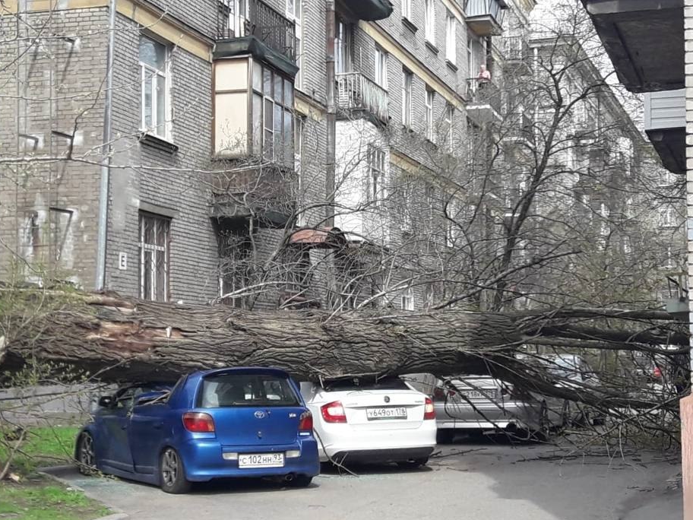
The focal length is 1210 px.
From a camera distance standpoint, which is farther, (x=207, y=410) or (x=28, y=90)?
(x=28, y=90)

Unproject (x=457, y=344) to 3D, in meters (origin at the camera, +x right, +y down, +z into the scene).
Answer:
(1.36, 1.04, 15.04)

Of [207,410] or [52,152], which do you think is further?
[52,152]

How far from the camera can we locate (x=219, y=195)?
928 inches

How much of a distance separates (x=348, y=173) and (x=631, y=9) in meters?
11.9

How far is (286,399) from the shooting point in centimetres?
1387

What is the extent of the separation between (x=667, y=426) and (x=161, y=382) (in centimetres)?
606

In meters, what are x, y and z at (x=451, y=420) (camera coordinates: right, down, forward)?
(1.65, 2.52, 19.14)

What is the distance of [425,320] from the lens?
15.2 meters

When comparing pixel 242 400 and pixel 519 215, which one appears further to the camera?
pixel 519 215

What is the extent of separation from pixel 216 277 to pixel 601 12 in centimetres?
1506

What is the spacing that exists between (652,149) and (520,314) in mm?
10573

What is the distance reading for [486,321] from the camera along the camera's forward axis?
15.0m

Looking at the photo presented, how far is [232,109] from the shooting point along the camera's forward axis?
2363cm

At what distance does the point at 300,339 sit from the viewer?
1494cm

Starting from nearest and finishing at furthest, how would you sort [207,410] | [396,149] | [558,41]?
[207,410], [558,41], [396,149]

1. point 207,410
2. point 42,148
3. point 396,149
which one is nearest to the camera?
point 207,410

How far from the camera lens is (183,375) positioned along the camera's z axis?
1426 centimetres

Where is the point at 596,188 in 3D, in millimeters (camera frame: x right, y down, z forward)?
(4934, -1421, 24169)

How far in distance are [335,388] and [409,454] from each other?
127 centimetres

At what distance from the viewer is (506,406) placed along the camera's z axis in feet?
58.1

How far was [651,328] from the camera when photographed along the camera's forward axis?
14.4m

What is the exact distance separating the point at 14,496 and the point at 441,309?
6552mm
